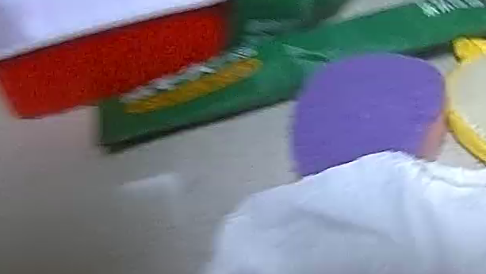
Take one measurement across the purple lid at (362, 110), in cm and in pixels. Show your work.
Real span ≈ 7.1 cm
Edges: (293, 121), (444, 99)
Span in pixels = √((444 − 293)² + (121 − 99)²) = 153 px
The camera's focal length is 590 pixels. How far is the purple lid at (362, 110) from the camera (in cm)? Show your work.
Depth = focal length × real span ÷ span in pixels = 590 × 7.1 ÷ 153 = 27.4 cm
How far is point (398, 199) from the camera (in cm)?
21.4
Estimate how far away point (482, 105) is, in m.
0.29
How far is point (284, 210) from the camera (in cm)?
22.7
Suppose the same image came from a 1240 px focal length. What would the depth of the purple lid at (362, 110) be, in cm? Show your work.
Depth = focal length × real span ÷ span in pixels = 1240 × 7.1 ÷ 153 = 57.5 cm
